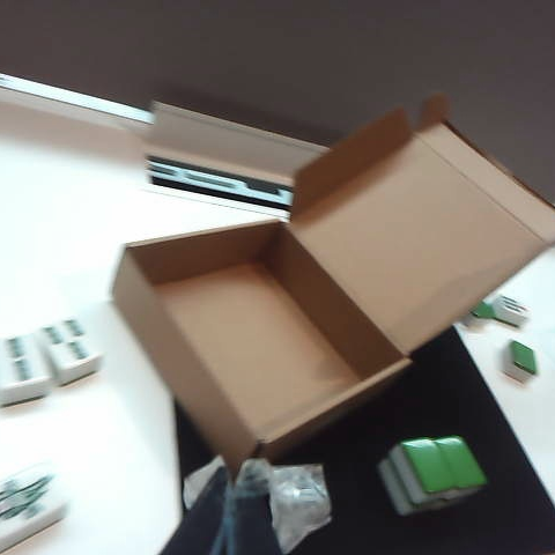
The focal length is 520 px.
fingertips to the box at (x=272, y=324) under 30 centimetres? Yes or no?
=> No.
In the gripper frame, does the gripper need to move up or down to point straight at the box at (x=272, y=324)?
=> Down.
